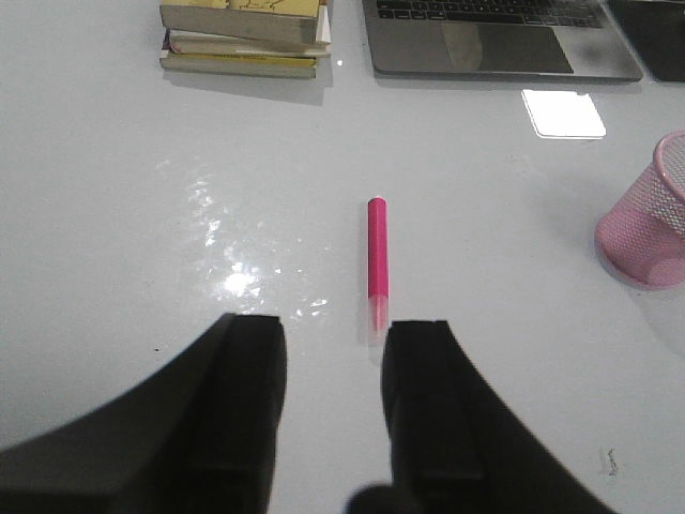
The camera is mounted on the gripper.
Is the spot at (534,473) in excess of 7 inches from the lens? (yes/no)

no

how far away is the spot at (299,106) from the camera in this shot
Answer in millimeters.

roughly 519 millimeters

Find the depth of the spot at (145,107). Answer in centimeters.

roughly 49.6 centimeters

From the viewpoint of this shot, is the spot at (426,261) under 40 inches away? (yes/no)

yes

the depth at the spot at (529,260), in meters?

roughly 0.438 meters

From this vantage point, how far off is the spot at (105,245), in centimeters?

roughly 40.7 centimeters

